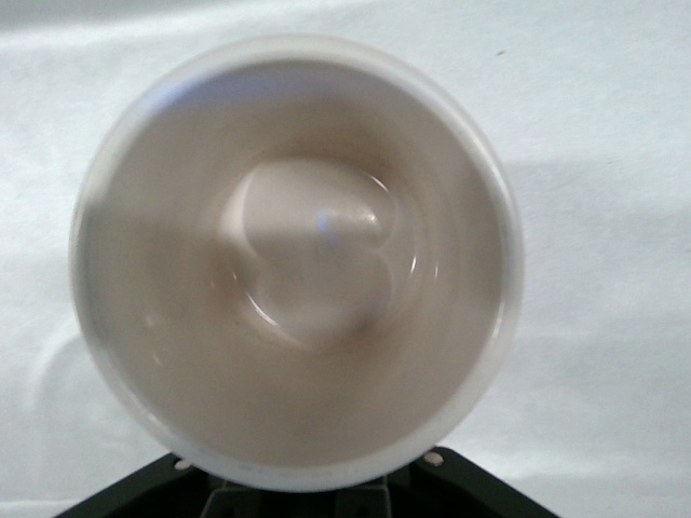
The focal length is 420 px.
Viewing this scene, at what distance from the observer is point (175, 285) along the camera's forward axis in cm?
13.1

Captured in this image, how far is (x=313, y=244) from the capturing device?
16.5 centimetres

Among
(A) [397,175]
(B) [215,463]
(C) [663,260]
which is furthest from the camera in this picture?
(C) [663,260]

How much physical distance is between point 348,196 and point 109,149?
6.12 inches

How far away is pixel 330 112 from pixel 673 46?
0.668 ft

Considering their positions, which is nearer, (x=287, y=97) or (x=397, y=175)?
(x=287, y=97)

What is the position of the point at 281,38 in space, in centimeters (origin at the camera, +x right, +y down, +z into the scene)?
(-3.6, -11.9, 22.1)

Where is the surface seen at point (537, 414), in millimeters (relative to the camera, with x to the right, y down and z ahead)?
(110, 90, 241)

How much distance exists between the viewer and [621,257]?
229 mm

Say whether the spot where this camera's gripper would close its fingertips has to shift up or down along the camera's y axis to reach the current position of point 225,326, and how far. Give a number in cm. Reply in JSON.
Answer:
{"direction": "up", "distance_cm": 3.6}

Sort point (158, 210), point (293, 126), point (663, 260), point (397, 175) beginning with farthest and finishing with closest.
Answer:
point (663, 260)
point (397, 175)
point (293, 126)
point (158, 210)

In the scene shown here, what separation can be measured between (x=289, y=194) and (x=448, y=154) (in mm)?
66

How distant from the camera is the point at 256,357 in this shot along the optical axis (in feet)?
0.493

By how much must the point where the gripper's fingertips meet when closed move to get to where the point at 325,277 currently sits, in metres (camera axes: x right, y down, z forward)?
(0.002, -0.053, 0.003)

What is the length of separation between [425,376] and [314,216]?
0.077 meters

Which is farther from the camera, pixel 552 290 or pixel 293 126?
pixel 552 290

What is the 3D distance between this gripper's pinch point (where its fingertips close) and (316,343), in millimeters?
27

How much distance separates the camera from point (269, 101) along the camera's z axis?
0.122 m

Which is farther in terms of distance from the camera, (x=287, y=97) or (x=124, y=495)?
(x=287, y=97)

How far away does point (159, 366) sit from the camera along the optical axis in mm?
112

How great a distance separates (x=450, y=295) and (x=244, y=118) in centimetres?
10.2

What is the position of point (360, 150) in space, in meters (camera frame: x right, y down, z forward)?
(0.004, -0.041, 0.157)

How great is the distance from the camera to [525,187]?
231 millimetres

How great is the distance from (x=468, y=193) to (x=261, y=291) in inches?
3.65

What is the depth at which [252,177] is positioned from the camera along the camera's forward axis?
0.159 m

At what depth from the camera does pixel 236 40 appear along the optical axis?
0.787ft

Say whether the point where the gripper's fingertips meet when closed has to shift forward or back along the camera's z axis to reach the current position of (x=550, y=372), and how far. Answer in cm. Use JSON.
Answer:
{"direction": "forward", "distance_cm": 7.5}
